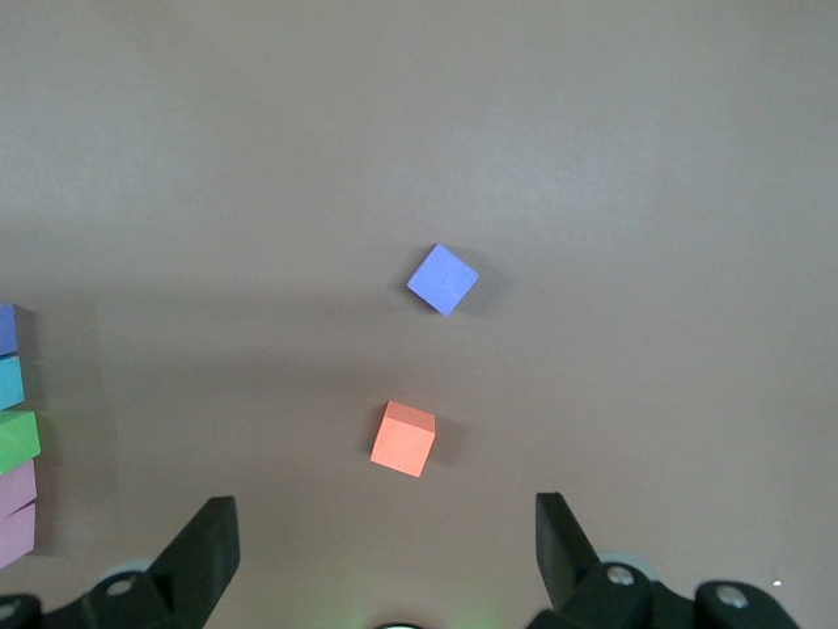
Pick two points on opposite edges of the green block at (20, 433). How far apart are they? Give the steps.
True size ≈ 6.6 cm
Edge pixels: (20, 412), (20, 464)
Apparent size = 464 − 412 = 52 px
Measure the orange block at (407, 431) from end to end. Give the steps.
True size ≈ 7.6 cm
Edge pixels: (395, 468), (415, 408)
Apparent size = √((415 − 395)² + (468 − 408)²) = 63 px
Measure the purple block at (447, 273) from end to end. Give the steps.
True size ≈ 5.8 cm
Edge pixels: (426, 300), (459, 259)
Apparent size = √((459 − 426)² + (300 − 259)²) = 53 px
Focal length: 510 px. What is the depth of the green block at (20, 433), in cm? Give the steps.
Depth = focal length × true size / apparent size = 510 × 6.6 / 52 = 64.7 cm
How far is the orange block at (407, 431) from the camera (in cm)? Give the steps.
Depth = focal length × true size / apparent size = 510 × 7.6 / 63 = 61.5 cm
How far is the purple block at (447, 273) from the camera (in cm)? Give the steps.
Depth = focal length × true size / apparent size = 510 × 5.8 / 53 = 55.8 cm
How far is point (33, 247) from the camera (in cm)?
63.5
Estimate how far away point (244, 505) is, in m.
0.684
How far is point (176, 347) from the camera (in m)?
0.650
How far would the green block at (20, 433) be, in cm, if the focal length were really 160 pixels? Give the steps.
Depth = focal length × true size / apparent size = 160 × 6.6 / 52 = 20.3 cm
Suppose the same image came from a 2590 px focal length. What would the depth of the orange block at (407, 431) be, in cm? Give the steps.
Depth = focal length × true size / apparent size = 2590 × 7.6 / 63 = 312.4 cm
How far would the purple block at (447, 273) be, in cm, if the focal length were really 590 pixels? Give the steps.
Depth = focal length × true size / apparent size = 590 × 5.8 / 53 = 64.6 cm
